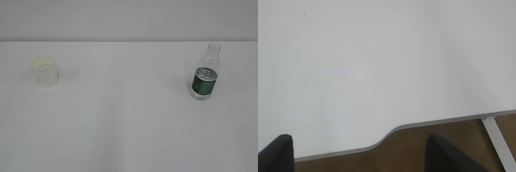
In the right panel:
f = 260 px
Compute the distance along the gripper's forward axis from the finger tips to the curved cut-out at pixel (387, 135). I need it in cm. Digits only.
23
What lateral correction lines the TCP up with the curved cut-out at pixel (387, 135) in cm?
right: 4
